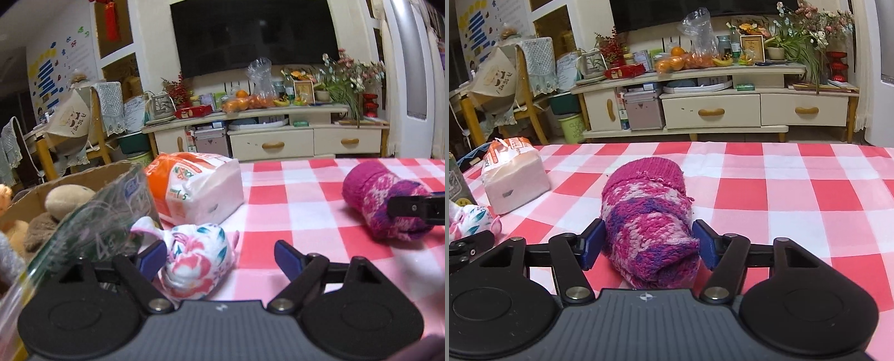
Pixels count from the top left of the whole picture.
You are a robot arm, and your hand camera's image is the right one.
- estimated depth of the floral cloth at pixel (471, 219): 177 mm
- lens-to-spot at (847, 148) distance: 267 mm
- relative depth the spot at (763, 6) wrt the spot at (553, 319): 951 mm
